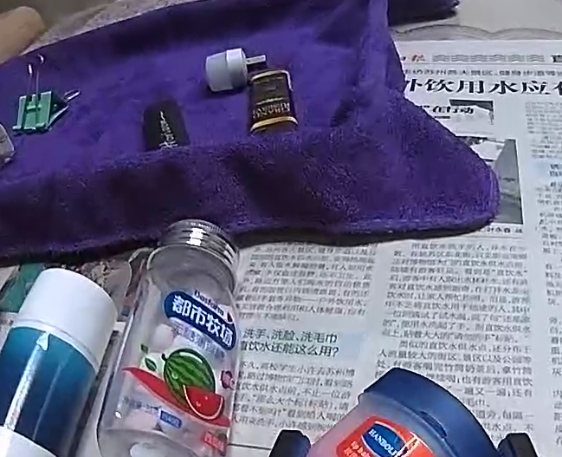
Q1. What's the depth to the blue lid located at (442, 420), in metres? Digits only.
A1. 0.101

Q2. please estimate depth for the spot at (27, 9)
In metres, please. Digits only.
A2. 0.597

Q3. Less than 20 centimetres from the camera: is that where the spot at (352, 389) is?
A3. yes

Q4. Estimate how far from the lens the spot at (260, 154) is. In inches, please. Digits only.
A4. 7.8

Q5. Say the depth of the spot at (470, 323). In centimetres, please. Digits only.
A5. 16.4

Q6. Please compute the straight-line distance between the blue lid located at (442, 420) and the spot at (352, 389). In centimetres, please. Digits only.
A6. 5.8

